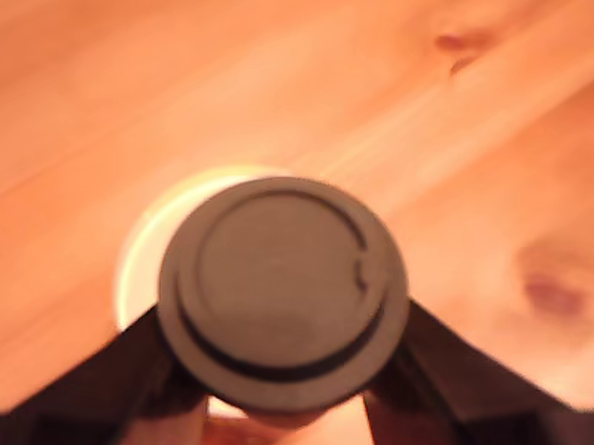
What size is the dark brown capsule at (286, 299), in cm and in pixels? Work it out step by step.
True size ~ 3.3 cm
Endpoints: (194, 207), (368, 380)
Size in the image = sqrt((368 - 194)**2 + (380 - 207)**2) = 245 px
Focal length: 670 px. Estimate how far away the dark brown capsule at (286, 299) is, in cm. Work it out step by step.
Distance from the camera = focal length * true size / size in the image = 670 * 3.3 / 245 = 9.0 cm
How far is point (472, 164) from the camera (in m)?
0.326
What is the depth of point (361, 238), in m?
0.093
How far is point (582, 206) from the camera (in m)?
0.306
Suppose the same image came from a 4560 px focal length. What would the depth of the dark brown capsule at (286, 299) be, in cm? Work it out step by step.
Distance from the camera = focal length * true size / size in the image = 4560 * 3.3 / 245 = 61.4 cm
